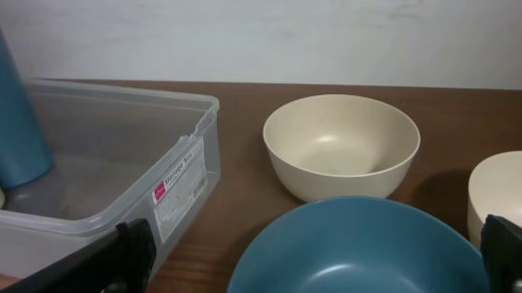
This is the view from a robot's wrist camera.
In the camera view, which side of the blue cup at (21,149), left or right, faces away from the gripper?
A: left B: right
A: left
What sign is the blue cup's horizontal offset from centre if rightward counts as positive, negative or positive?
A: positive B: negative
B: negative
